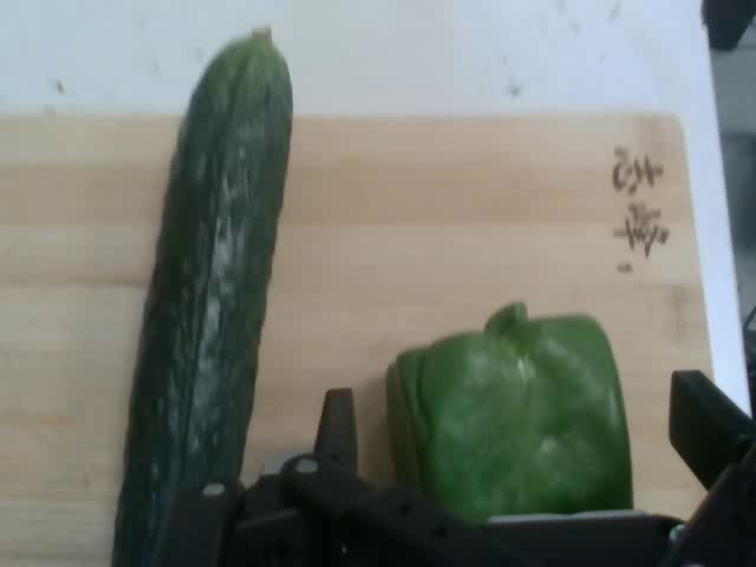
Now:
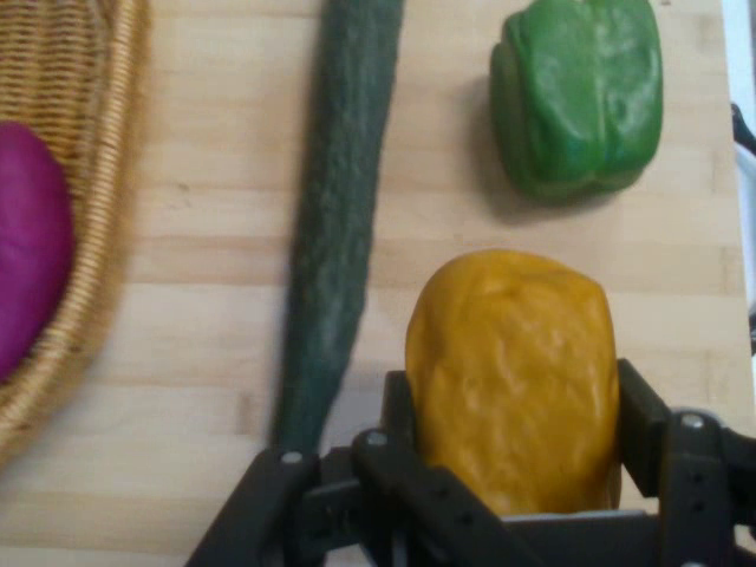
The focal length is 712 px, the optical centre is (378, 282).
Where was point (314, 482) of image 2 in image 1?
on the gripper
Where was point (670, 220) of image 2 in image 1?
out of view
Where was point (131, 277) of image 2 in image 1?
out of view
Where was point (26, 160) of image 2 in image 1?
out of view
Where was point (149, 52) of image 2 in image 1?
out of view
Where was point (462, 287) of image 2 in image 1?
out of view
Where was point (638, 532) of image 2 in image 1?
on the gripper
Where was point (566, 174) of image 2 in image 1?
out of view
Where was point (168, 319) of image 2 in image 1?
out of view
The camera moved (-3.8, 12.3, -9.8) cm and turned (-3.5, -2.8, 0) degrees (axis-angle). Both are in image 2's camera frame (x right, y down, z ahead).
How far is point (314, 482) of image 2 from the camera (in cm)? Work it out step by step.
Match in image 1: it moves with the camera, so can't triangulate
Depth ≈ 13.4 cm
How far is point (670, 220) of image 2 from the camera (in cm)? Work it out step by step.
Match in image 1: out of view, so can't triangulate
Depth ≈ 34.6 cm
